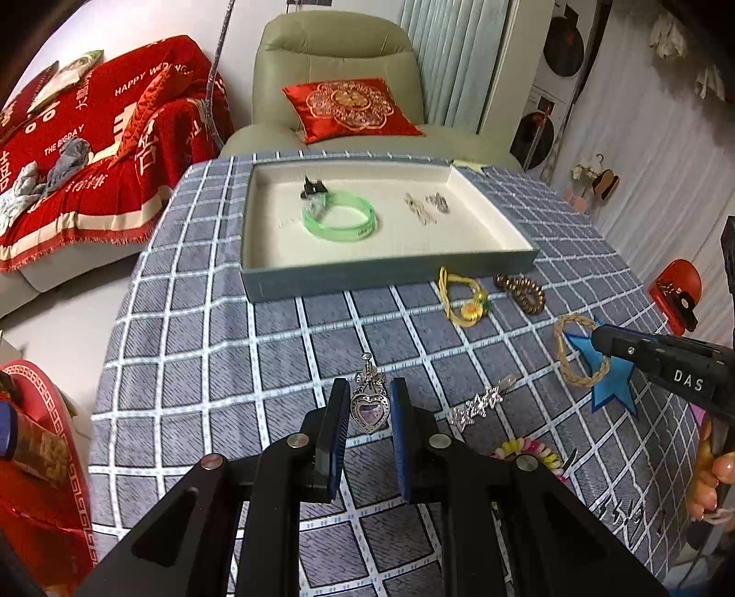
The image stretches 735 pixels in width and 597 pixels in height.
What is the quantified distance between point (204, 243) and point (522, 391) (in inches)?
12.57

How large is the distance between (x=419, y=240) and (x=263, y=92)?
109.1 centimetres

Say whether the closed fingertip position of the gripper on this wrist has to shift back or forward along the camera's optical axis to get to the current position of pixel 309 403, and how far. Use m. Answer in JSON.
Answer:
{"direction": "forward", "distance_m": 0.038}

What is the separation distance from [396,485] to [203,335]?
17.0cm

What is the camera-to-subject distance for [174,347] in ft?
0.578

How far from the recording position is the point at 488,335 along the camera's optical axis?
0.727 feet

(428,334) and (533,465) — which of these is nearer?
(533,465)

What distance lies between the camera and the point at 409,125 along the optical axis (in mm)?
848

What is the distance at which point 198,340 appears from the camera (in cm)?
18.3

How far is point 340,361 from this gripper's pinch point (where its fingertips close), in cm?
6.3

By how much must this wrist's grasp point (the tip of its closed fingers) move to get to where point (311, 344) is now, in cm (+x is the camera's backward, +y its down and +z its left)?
(-6.5, -1.4, 4.1)

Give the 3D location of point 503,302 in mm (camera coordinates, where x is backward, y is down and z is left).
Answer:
(-250, -11, -126)

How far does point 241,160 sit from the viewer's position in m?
0.382

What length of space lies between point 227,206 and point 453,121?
1.215 m

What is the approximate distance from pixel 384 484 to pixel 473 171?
54.2 cm

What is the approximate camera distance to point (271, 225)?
269mm

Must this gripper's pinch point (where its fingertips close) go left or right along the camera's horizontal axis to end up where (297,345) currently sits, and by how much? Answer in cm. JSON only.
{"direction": "left", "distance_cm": 5.1}

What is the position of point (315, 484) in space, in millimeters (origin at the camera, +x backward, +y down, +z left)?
(-62, 43, 14)

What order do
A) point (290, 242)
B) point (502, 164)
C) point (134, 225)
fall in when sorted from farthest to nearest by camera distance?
point (502, 164)
point (134, 225)
point (290, 242)

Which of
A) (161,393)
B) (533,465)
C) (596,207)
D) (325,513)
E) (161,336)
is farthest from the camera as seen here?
(596,207)

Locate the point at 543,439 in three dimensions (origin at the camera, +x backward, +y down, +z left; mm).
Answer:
(-167, 93, -128)

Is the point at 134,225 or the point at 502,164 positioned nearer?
the point at 134,225

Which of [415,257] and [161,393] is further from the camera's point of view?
[415,257]

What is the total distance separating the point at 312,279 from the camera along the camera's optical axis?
0.206 meters

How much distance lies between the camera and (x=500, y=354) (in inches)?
8.32

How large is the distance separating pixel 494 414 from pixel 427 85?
1499 mm

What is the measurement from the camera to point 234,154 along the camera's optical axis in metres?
0.547
